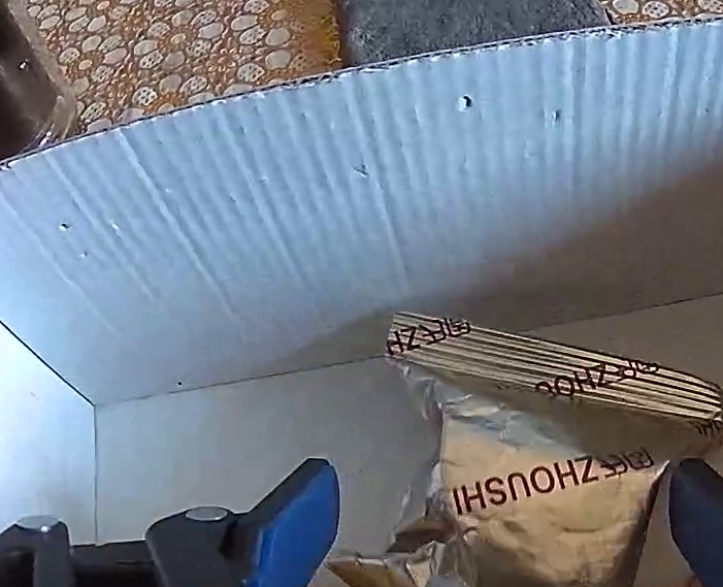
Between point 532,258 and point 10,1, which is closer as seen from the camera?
point 532,258

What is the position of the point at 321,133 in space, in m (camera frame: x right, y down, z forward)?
(-0.009, -0.032, 0.154)

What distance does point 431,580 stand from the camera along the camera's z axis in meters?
0.162

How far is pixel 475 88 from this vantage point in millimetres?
146

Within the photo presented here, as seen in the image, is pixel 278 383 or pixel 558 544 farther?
pixel 278 383

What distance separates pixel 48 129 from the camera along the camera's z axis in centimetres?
30.5

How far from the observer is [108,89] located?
328 mm

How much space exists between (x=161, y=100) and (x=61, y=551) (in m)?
0.256

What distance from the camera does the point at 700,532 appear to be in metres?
0.111

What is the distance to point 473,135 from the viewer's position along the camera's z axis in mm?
156

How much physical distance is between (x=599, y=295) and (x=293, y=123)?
0.344 ft

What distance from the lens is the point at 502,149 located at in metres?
0.159

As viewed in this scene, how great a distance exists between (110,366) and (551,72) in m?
0.150

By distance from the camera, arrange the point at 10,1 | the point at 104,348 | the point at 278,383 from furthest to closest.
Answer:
the point at 10,1 → the point at 278,383 → the point at 104,348

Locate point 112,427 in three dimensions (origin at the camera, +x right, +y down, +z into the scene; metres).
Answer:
(-0.081, 0.042, 0.237)

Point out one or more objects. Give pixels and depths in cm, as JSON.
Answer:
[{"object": "cardboard box", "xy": [473, 181], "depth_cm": 16.7}, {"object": "foil snack pouch", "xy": [546, 511], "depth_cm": 15.5}]

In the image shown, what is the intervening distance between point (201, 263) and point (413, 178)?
0.056m

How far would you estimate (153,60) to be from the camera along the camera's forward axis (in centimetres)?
33.2
